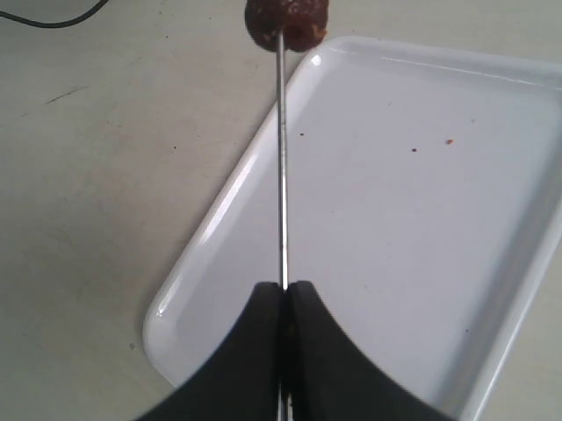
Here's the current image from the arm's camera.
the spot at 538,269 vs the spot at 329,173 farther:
The spot at 329,173
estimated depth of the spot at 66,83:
47.6 centimetres
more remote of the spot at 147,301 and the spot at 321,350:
The spot at 147,301
